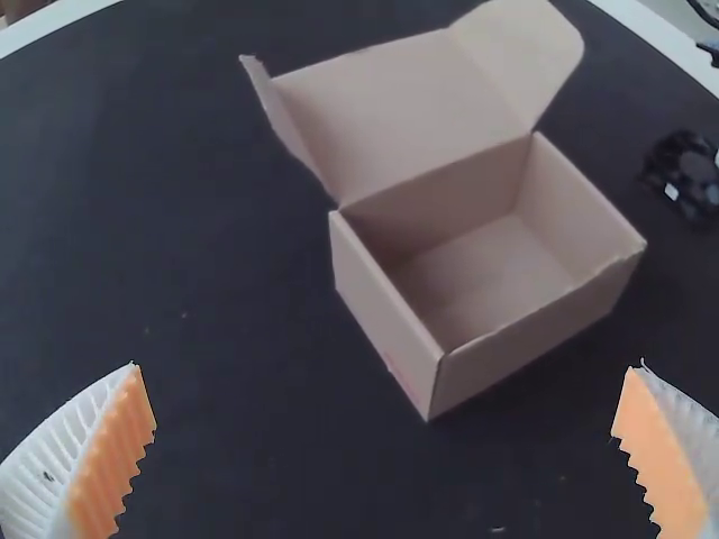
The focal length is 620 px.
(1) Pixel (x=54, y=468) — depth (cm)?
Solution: 8.9
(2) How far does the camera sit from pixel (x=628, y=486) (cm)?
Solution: 37.9
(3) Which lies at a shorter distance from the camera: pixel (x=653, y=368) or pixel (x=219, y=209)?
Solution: pixel (x=653, y=368)
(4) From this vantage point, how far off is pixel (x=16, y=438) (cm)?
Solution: 37.8
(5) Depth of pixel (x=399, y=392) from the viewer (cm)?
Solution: 42.1
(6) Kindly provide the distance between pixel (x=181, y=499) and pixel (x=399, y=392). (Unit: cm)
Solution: 16.9
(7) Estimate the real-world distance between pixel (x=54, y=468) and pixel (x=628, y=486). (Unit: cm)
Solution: 38.4
